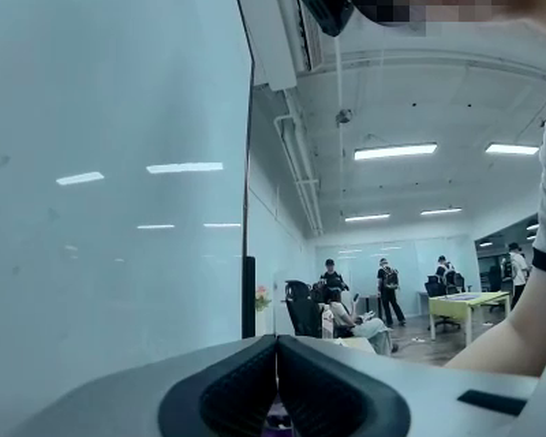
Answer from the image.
Query: Depth to point (x=167, y=74), please. (in m) Tell me briefly.
Result: That's 0.18 m.
Query: How far does point (x=337, y=201) lie from the point of view of this shot? (in m) Tell me briefly.
Result: Maybe 4.85 m.
Query: Report the depth value at point (x=411, y=137). (in m) Tell me briefly.
Result: Close to 3.26 m.
Query: Where along the depth axis is point (x=253, y=182), counting from the camera? (in m) Tell me briefly.
Result: 2.34 m from the camera.
Query: Is point (x=340, y=122) in front of point (x=145, y=200), as seen from the camera?
Result: no
Query: Distance, point (x=253, y=182) to point (x=411, y=137)? (in m) Tell me briefly.
Result: Estimated: 3.10 m.
Query: How far is point (x=273, y=313) away from point (x=340, y=122)? (in m) Tell me briefly.
Result: Around 2.41 m.
Query: From point (x=167, y=74), how far is point (x=145, y=200)? (in m) Tell me briefly.
Result: Estimated: 0.14 m.
